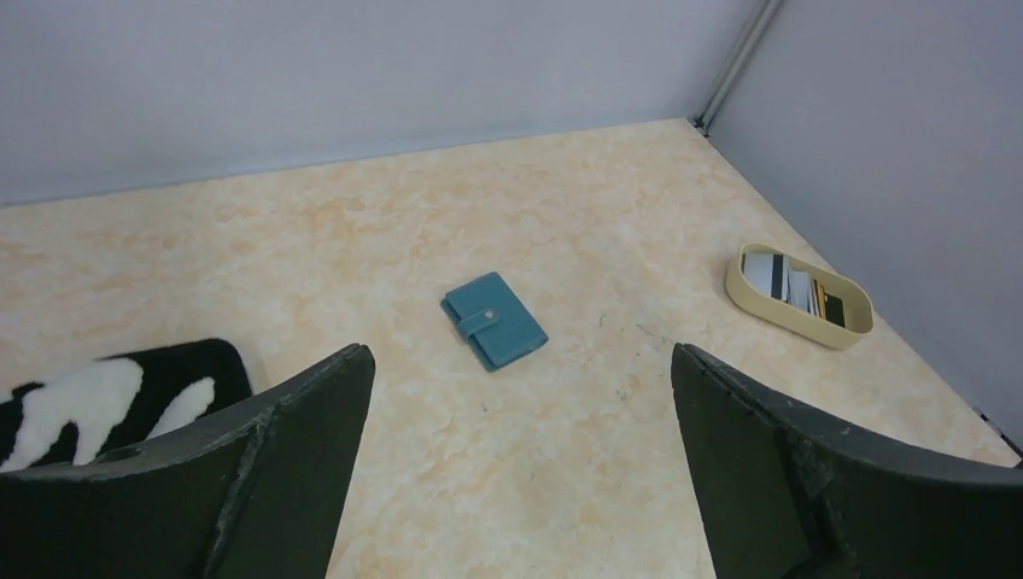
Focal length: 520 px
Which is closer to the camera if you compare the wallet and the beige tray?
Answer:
the wallet
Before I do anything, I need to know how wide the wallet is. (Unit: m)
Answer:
approximately 0.075 meters
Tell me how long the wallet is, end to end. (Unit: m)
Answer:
approximately 0.107 meters
